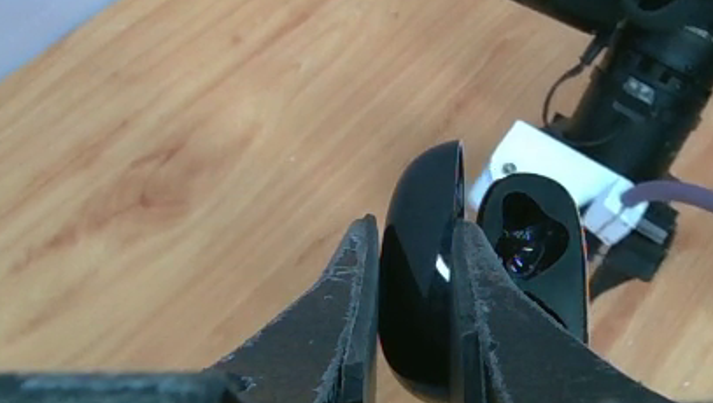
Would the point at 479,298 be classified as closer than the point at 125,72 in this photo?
Yes

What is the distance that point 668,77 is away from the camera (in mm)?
334

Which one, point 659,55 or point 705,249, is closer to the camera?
point 659,55

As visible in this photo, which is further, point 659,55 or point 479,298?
point 659,55

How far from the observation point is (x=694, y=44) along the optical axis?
321 millimetres

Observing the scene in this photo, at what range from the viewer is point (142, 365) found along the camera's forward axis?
0.47m

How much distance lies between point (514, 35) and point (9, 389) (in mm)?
575

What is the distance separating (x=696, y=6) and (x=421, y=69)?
0.903 feet

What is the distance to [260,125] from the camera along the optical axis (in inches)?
21.44

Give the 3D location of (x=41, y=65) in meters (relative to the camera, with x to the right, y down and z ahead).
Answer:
(-0.230, -0.101, 0.571)

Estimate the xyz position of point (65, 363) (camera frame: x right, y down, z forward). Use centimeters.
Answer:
(-17.1, 9.5, 47.3)

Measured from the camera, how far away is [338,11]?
590mm

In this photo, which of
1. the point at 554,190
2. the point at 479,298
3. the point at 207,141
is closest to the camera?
the point at 479,298

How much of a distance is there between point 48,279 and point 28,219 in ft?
0.15

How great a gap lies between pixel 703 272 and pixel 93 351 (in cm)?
38.8

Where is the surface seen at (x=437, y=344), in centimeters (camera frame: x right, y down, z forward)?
(1.4, 2.5, 13.4)

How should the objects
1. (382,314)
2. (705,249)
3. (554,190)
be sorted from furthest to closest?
1. (705,249)
2. (554,190)
3. (382,314)

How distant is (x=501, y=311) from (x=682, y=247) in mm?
443

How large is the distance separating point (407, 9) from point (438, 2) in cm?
2.7

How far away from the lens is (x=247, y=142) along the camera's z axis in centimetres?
53.9

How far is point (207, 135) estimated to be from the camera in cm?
54.1

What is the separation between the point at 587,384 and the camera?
75mm

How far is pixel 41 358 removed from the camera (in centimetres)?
47.5
